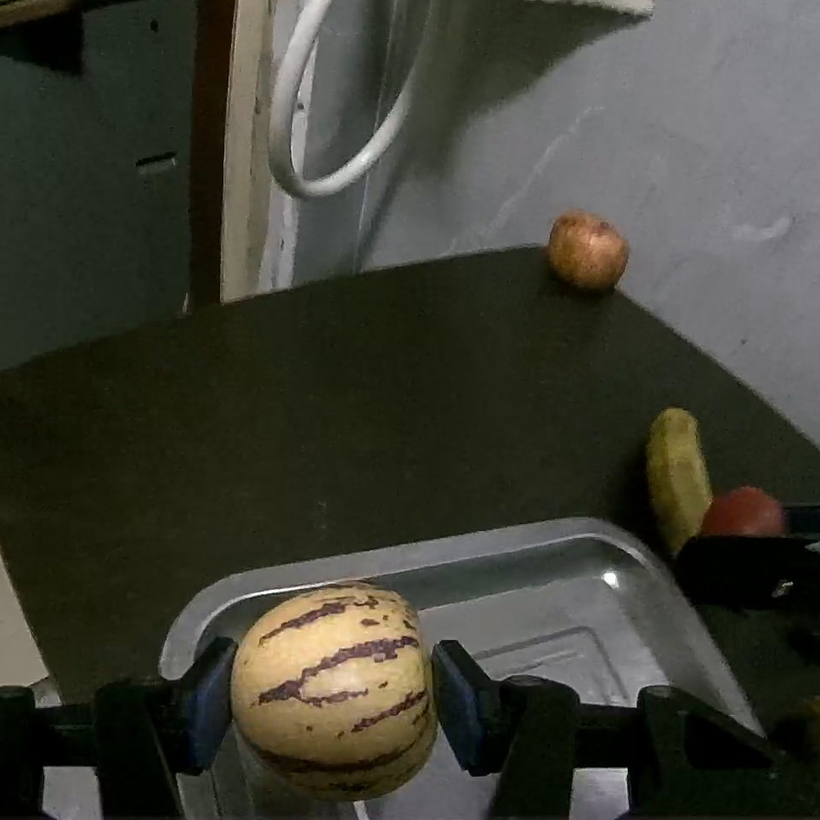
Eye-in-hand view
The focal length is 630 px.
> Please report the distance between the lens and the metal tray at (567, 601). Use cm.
25 cm
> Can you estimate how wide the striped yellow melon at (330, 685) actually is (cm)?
4 cm
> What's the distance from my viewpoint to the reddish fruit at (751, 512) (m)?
0.14 m
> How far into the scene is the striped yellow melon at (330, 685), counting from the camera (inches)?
5 in
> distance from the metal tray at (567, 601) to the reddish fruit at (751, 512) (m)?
0.11 m
